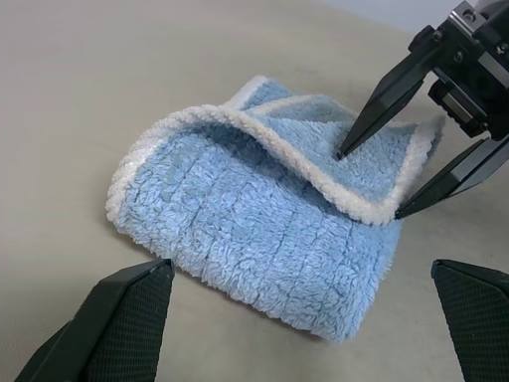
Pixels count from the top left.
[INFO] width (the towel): 123 mm
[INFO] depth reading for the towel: 171 mm
